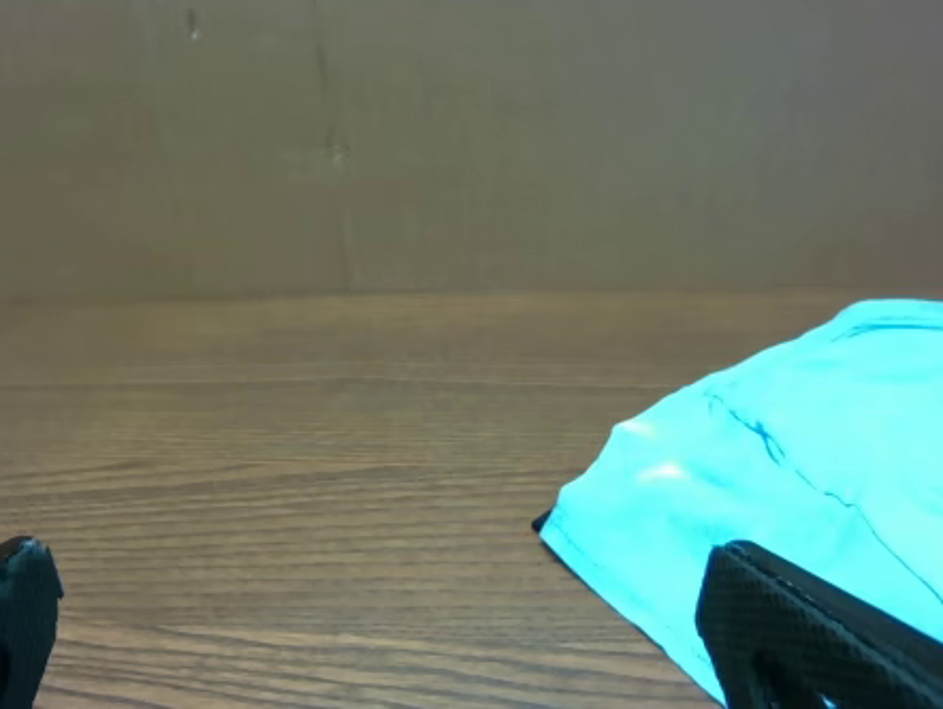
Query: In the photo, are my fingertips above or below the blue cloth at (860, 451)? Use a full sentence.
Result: The fingertips appear below the blue cloth at (860, 451) in the photo.
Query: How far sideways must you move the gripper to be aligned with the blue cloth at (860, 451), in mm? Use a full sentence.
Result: With respect to the gripper tips, the lateral displacement of the blue cloth at (860, 451) is 256 mm to the right.
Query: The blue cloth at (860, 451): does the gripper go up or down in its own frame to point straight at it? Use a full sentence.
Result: In the end effector's frame, pointing straight at the blue cloth at (860, 451) requires the gripper to move down.
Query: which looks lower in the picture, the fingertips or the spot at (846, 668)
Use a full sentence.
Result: The spot at (846, 668) is lower in the picture.
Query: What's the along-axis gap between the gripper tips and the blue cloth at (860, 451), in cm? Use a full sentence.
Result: The blue cloth at (860, 451) lies ahead of the gripper tips, along the gripper axis, by 23.4 cm.
